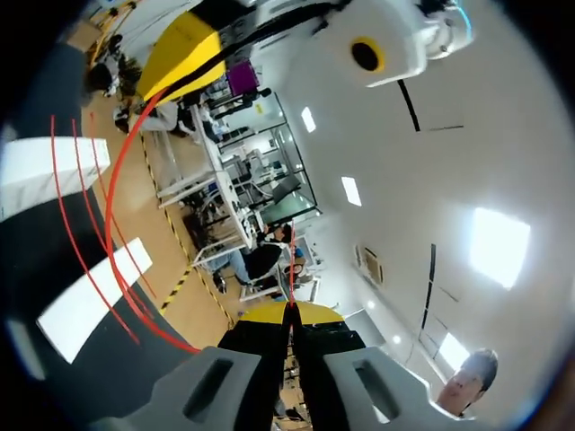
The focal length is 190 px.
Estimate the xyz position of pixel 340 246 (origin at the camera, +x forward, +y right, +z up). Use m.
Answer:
(5.012, 1.300, -0.727)

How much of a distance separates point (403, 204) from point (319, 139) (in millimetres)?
2717

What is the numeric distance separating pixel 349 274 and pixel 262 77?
19.145 ft

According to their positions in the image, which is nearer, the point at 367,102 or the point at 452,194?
the point at 452,194

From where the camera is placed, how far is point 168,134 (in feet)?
7.198

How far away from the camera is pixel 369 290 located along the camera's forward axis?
4.234m

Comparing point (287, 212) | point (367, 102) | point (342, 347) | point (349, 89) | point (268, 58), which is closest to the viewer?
point (342, 347)

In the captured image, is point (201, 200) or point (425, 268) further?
point (201, 200)

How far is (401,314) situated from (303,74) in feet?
17.692

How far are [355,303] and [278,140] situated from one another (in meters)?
5.584

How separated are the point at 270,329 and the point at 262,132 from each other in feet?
19.039

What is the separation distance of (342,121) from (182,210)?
2757mm

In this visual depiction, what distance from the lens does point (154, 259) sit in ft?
4.189

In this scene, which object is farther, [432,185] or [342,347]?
[432,185]

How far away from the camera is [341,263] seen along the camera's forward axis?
5.076m

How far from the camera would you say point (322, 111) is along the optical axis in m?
3.280

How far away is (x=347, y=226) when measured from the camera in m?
4.607

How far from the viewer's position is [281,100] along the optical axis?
4.843 metres

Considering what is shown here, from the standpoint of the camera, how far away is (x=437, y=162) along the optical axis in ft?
4.321

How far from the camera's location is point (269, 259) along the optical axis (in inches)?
91.48

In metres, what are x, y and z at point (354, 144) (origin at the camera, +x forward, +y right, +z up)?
(2.754, 0.997, 1.213)

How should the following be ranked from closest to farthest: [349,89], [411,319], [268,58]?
1. [349,89]
2. [411,319]
3. [268,58]

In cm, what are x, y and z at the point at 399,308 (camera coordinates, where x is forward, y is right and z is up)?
(303.7, 213.4, -176.8)
